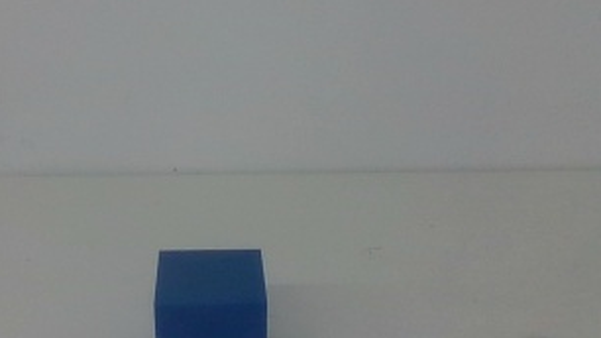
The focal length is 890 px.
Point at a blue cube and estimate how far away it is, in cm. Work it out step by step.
Pixel: (209, 280)
Edges: (156, 323), (266, 323)
Apparent span = 266 - 156 = 110 px
Actual span ≈ 5.0 cm
Depth = focal length · actual span / apparent span = 890 · 5.0 / 110 = 40.5 cm
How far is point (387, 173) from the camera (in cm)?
65.6
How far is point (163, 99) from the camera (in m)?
0.633
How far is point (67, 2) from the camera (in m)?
0.603
